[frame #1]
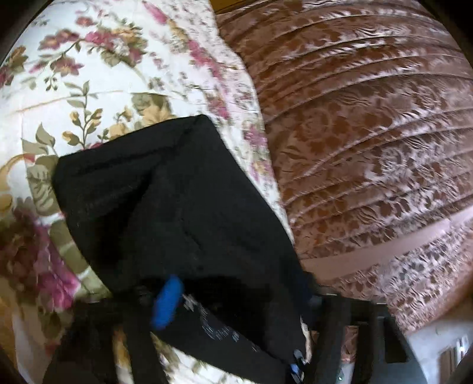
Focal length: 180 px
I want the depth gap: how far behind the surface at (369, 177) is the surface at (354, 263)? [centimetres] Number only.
11.5
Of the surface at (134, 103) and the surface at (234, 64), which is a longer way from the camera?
surface at (234, 64)
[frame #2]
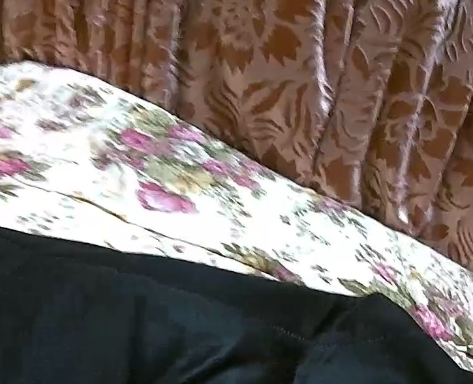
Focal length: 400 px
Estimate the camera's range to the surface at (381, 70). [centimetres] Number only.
47.0
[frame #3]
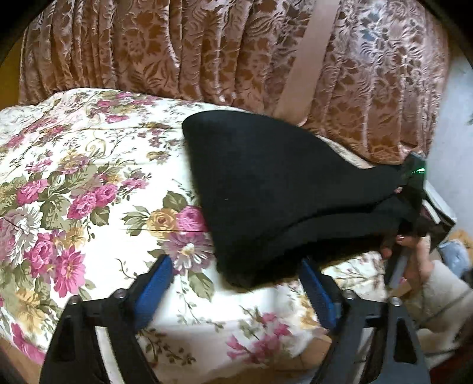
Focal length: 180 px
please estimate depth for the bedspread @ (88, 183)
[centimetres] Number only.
15.5
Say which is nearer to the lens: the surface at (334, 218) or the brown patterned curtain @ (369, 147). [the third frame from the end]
brown patterned curtain @ (369, 147)
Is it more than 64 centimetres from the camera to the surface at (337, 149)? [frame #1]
No
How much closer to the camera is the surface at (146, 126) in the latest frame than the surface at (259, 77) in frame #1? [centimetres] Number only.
19.4
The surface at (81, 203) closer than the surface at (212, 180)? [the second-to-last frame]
Yes
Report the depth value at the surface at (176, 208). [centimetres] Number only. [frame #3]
16.7
